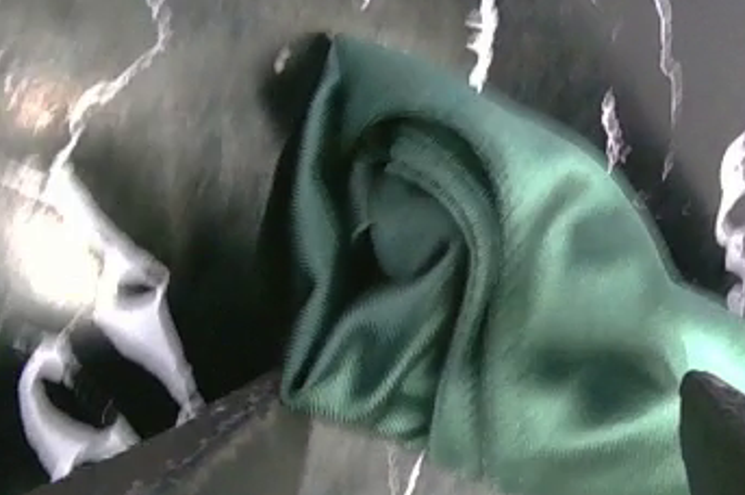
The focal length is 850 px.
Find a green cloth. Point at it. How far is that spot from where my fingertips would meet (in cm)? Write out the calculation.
Where the fingertips would meet: pixel (491, 393), depth ≈ 14.9 cm
Green cloth: pixel (496, 318), depth ≈ 14.6 cm
Forward = object depth − fingertip depth = 14.6 − 14.9 = -0.3 cm
Right of the fingertips ≈ 0.1 cm
Down from the fingertips ≈ -1.3 cm
Straight-line distance = √(forward² + right² + down²) = √((-0.3)² + 0.1² + (-1.3)²) = 1.3 cm
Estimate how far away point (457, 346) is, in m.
0.14
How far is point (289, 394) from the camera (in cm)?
13.7
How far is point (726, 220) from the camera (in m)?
0.23
